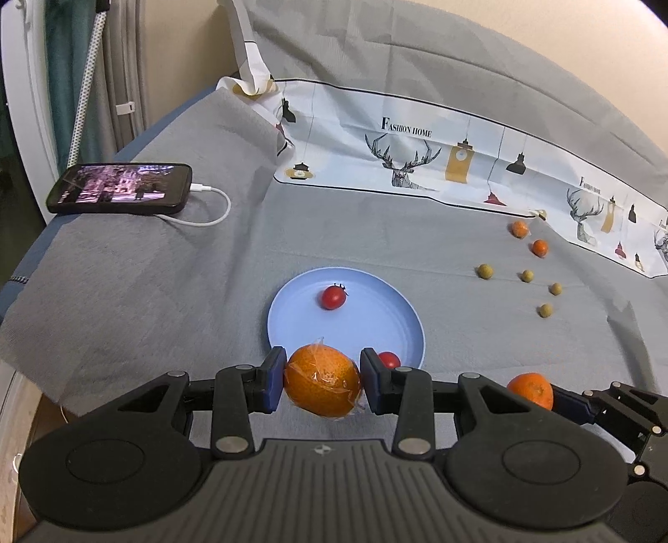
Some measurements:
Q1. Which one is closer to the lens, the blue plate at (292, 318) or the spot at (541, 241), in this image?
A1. The blue plate at (292, 318), I think.

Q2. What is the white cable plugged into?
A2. The white cable is plugged into the black phone.

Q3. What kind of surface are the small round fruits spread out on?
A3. They are on a surface covered with a grey cloth that has a white printed band.

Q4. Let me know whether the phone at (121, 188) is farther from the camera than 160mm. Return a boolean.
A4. true

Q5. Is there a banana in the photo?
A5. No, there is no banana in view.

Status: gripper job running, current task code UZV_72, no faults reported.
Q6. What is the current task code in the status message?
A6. The current task code is UZV_72.

